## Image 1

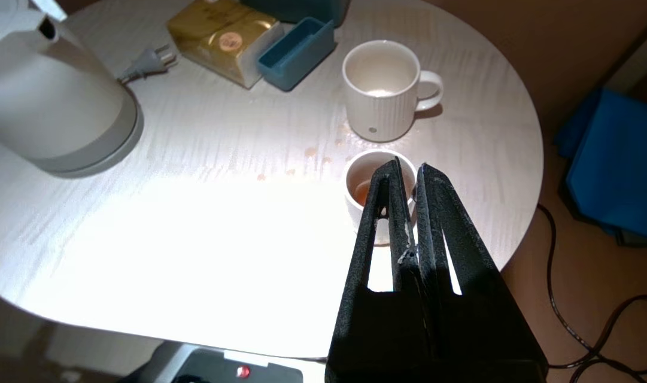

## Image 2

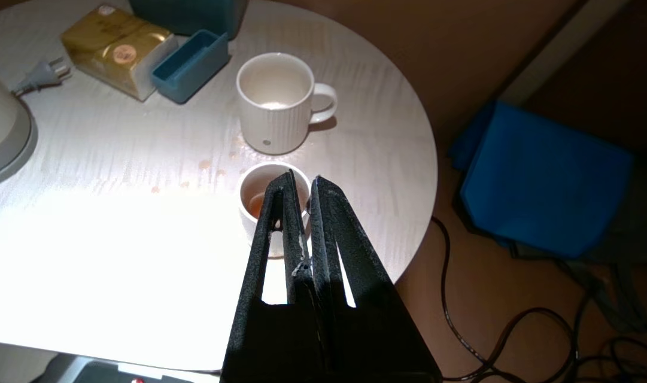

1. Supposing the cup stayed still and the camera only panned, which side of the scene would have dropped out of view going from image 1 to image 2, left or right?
left
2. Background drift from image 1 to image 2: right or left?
left
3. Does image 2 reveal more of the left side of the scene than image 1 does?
no
